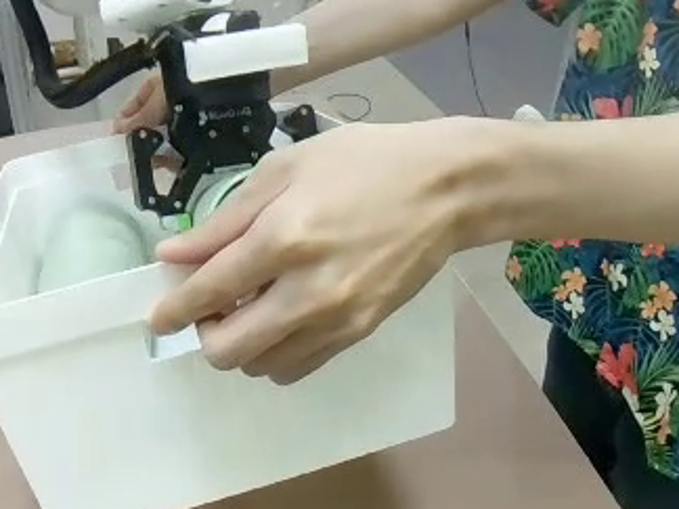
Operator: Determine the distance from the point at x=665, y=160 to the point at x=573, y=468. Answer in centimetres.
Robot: It comes to 37.9 centimetres.
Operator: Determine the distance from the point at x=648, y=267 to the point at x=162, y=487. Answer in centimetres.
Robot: It comes to 49.6 centimetres.
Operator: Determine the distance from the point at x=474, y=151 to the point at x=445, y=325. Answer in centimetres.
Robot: It comes to 17.0 centimetres.
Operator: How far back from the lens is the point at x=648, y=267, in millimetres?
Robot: Roughly 690 millimetres from the viewpoint.
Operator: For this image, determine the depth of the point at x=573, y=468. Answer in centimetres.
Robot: Close to 63.3 centimetres.
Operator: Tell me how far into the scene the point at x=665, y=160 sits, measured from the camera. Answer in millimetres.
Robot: Roughly 338 millimetres.
